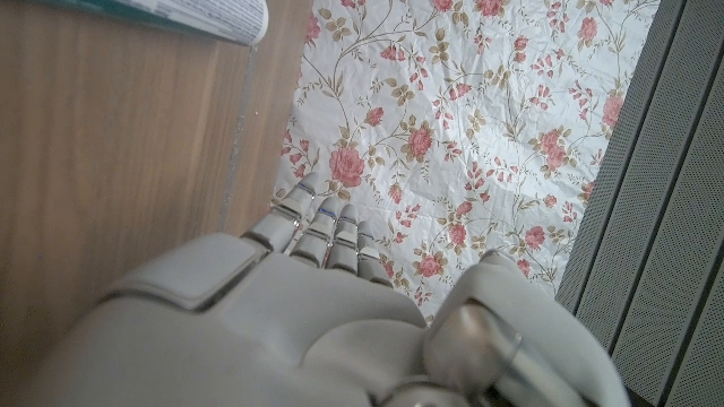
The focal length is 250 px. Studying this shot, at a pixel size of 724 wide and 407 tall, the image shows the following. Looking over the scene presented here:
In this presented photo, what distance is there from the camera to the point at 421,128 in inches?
22.85

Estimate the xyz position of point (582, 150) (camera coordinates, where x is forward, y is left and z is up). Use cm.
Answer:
(66.6, -57.1, 15.1)

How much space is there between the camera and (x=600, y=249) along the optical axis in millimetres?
1249

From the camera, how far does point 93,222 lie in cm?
12.0

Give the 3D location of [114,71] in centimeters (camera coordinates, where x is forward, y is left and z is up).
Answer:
(11.2, 11.2, 5.8)

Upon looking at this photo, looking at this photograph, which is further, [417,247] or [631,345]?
[631,345]

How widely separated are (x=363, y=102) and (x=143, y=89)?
1.519 feet

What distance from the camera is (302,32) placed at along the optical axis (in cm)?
45.8

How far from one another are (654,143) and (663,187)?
201 millimetres

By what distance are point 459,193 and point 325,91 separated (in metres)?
0.383

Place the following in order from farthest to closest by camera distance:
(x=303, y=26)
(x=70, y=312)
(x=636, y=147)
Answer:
1. (x=636, y=147)
2. (x=303, y=26)
3. (x=70, y=312)

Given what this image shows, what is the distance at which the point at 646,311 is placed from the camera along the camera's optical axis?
1.048m

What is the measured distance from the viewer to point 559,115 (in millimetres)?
638

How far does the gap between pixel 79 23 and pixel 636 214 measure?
1.723 meters

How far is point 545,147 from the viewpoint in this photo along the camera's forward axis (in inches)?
25.46

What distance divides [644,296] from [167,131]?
1.630 m

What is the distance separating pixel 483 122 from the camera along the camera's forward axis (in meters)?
0.608

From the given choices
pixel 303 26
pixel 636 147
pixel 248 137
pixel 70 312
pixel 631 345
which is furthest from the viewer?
pixel 636 147

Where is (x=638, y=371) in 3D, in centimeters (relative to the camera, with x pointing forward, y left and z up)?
(103.0, -111.3, -60.0)

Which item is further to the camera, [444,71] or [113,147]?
[444,71]

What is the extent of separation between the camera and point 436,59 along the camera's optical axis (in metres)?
0.564

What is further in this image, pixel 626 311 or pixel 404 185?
pixel 626 311

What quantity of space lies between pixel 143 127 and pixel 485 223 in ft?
2.201
